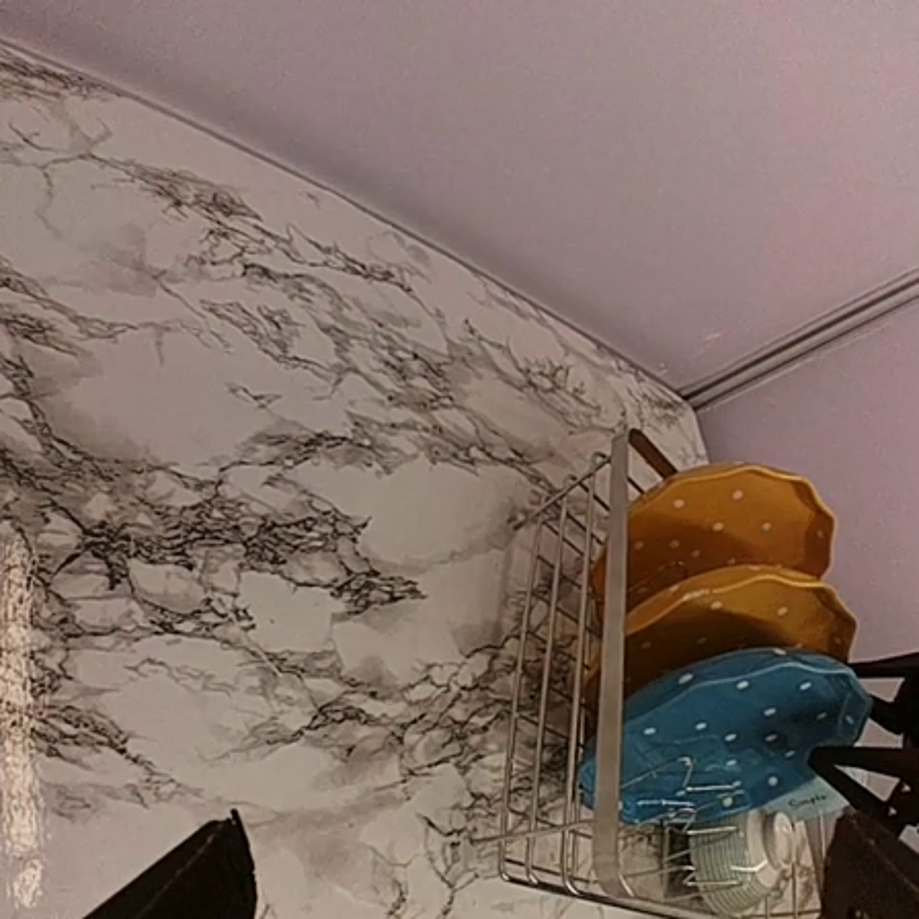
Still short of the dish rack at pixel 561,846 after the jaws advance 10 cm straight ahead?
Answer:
Yes.
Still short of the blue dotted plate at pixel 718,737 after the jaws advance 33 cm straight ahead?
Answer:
No.
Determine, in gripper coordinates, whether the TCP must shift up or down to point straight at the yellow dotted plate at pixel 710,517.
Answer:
Down.
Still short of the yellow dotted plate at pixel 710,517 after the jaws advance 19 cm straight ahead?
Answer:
Yes.
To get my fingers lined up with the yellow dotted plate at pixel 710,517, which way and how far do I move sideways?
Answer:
129 mm right.
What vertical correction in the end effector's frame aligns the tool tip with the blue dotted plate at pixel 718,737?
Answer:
208 mm down.
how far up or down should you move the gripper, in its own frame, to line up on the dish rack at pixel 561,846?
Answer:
289 mm down.
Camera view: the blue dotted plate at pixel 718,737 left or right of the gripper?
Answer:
Right.
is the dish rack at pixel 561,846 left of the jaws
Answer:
No.
